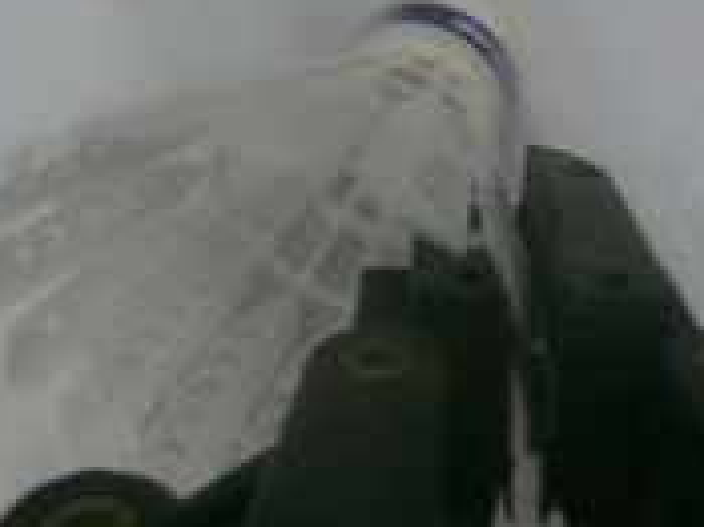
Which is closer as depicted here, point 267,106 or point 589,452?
point 589,452

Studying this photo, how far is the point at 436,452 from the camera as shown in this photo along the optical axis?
0.204 ft

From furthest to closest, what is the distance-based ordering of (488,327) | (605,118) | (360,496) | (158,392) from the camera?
(605,118), (158,392), (488,327), (360,496)

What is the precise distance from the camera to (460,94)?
0.121 metres

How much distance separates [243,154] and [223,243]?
1.2 centimetres

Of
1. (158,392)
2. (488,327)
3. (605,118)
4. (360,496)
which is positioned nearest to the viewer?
(360,496)

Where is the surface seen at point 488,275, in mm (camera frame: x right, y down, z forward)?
(13, 1, 85)

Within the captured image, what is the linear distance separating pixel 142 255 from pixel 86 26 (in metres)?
0.048

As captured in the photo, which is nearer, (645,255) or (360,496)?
(360,496)

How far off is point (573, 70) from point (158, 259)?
8.2cm

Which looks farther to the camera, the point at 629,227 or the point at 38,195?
the point at 38,195

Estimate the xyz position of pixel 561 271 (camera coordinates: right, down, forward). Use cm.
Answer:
(2.0, 0.1, 8.2)

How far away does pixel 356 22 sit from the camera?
0.475ft

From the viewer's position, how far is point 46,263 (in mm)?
105

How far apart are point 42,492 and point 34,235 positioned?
52 millimetres

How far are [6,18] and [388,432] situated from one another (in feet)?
0.335

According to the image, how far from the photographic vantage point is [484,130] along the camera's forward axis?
11.7cm

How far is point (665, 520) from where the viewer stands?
7.0 centimetres

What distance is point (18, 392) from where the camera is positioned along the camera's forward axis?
0.115 m

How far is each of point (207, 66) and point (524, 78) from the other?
54 millimetres

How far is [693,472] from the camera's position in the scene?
0.063 meters

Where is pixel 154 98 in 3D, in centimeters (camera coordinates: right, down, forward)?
(-2.9, -2.5, 13.0)

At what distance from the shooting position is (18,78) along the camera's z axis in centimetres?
13.2
